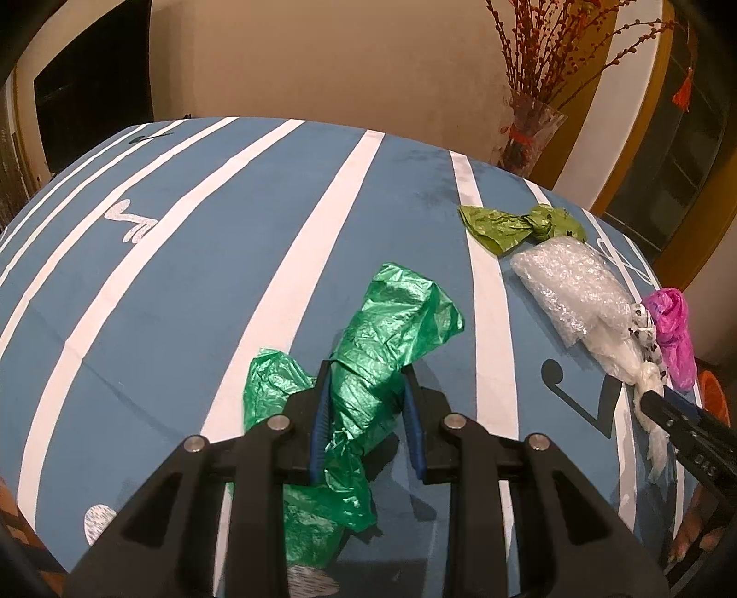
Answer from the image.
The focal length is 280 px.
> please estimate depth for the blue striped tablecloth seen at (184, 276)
15.9 cm
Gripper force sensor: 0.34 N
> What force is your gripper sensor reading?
0.34 N
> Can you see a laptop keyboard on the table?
No, there isn't one.
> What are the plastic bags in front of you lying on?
A blue and white striped tablecloth
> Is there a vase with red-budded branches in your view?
Yes, a vase of branches with red buds stands toward the back right.
